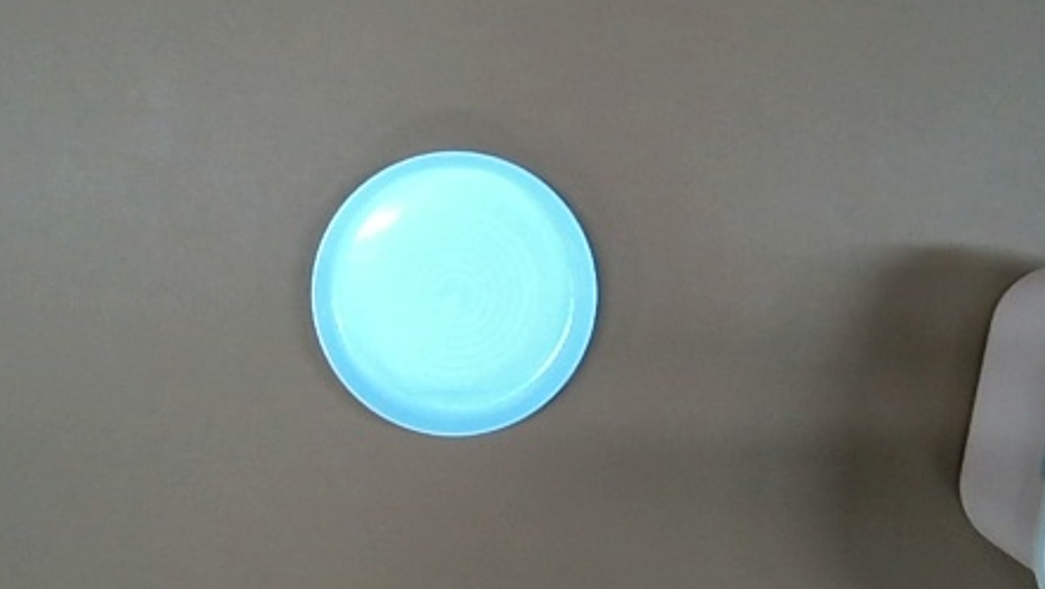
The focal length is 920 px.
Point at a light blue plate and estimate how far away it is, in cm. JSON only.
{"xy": [452, 268], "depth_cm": 61.1}
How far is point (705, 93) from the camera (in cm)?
61.6
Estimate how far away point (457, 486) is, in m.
0.625
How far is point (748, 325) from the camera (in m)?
0.627
